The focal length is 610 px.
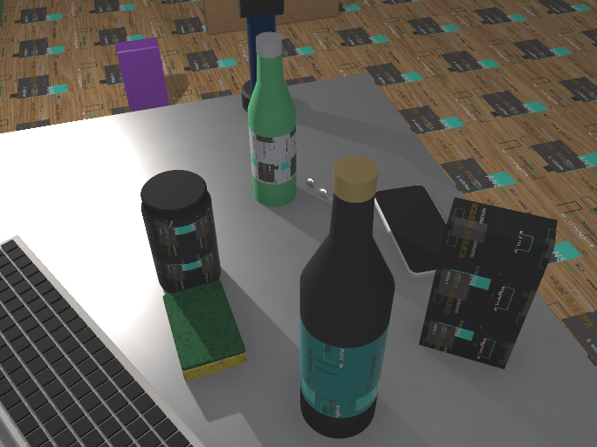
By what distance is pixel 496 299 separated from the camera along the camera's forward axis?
580mm

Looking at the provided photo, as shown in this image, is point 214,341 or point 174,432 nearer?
point 174,432

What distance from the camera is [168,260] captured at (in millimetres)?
669

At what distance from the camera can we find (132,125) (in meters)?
0.98

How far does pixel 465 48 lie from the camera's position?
2.50m

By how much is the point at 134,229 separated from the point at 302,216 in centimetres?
22.3

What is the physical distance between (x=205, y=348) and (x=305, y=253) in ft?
0.64

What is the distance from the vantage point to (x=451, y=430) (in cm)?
59.2

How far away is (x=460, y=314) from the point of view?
611mm

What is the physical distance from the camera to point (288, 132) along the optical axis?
761 mm

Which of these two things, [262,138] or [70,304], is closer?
[70,304]

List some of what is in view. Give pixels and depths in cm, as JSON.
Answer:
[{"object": "box", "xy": [485, 280], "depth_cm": 56.9}, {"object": "jar", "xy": [181, 229], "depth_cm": 63.7}, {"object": "phone", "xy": [413, 226], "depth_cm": 79.2}, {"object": "bottle", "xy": [345, 309], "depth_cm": 45.6}]

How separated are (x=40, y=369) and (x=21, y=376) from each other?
19 mm

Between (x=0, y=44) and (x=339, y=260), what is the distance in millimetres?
2586

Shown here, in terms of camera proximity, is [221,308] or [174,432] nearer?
[174,432]

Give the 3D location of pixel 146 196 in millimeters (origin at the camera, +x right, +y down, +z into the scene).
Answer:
(-160, -28, 638)

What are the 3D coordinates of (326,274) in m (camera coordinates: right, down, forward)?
(0.021, 0.038, 0.454)

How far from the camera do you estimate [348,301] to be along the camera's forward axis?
1.489ft
